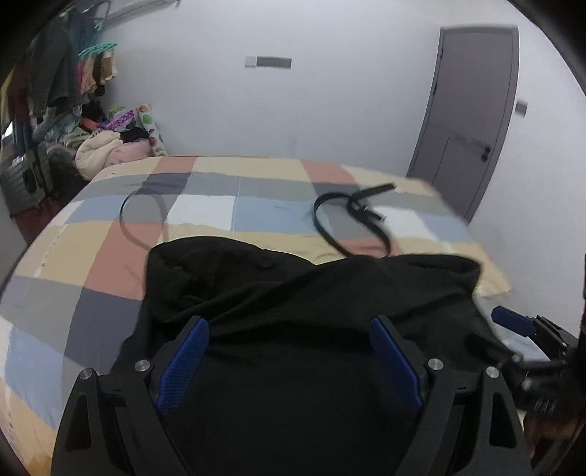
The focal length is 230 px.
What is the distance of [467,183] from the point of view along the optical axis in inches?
47.18

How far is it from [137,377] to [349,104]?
80.28 inches

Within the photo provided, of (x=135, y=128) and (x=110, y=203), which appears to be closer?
(x=110, y=203)

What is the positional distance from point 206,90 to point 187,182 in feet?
4.197

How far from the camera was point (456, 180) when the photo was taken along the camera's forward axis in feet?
4.301

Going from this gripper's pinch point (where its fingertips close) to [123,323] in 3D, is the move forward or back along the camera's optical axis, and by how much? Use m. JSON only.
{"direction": "forward", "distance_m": 0.190}

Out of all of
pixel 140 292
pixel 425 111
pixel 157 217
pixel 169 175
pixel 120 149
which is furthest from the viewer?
pixel 425 111

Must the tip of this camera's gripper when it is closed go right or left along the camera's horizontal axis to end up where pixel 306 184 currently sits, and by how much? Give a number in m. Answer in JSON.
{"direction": "right", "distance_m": 0.058}

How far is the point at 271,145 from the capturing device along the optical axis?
1.771 metres

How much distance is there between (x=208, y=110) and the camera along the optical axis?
1.489 m

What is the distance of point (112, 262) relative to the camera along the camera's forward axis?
0.418m

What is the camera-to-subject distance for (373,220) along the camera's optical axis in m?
0.646

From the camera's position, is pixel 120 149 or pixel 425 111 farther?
pixel 425 111

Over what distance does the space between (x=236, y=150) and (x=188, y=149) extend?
44.4 cm

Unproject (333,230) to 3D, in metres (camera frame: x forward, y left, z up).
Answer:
(0.594, -0.115, 0.068)

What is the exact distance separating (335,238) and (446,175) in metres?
1.545

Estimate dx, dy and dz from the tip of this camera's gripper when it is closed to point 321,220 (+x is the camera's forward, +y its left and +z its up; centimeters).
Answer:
(49.3, -8.5, 13.3)

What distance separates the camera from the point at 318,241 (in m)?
0.555

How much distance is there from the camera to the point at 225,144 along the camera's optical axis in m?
1.724

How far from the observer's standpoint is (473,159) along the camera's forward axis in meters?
1.090

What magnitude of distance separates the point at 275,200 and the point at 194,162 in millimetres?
481

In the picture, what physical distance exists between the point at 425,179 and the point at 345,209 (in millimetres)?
1568

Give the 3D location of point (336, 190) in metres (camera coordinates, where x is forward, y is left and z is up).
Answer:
(0.779, -0.165, 0.236)

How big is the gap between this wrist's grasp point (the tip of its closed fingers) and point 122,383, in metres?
0.098

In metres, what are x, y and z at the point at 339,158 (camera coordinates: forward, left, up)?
(1.879, -0.445, 0.883)

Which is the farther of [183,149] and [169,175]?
[183,149]

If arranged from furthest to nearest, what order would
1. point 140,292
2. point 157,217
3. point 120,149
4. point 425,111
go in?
point 425,111 → point 120,149 → point 157,217 → point 140,292
